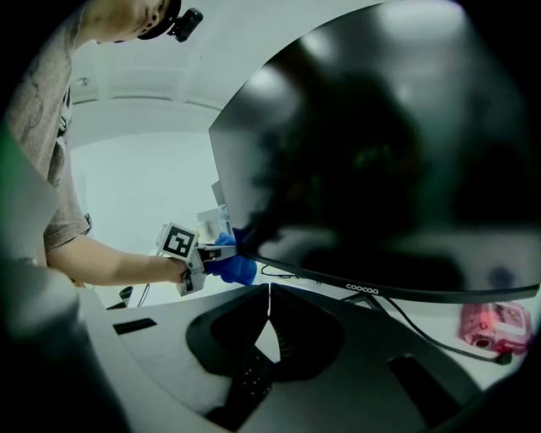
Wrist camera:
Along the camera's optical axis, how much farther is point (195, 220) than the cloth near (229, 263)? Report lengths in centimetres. Approximately 153.6 cm.
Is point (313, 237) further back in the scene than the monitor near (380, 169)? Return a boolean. true
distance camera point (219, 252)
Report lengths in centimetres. I'd say 29.6 cm.
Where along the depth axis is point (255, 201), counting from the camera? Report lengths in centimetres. That's 23.6 cm.
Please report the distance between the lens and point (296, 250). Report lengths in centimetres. About 20.2 cm from the camera.
